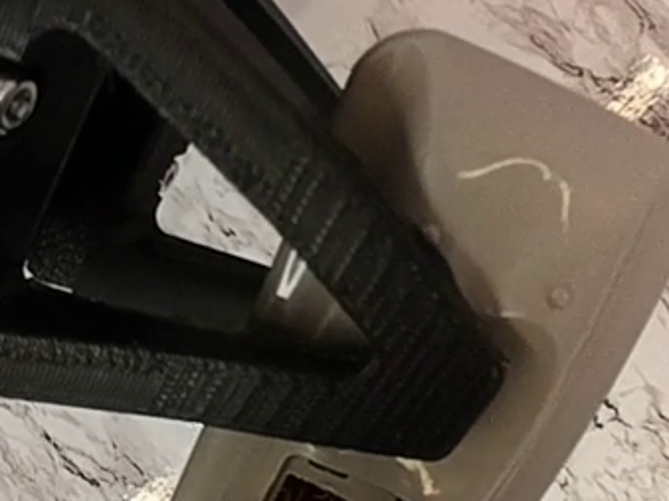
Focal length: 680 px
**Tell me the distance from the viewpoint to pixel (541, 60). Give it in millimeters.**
212 mm

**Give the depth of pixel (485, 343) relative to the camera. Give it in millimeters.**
77 mm

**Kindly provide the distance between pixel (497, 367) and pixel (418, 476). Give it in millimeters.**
19 mm

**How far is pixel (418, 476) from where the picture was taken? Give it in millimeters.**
85 mm

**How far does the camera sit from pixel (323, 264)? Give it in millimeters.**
71 mm

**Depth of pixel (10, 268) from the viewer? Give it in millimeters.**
78 mm

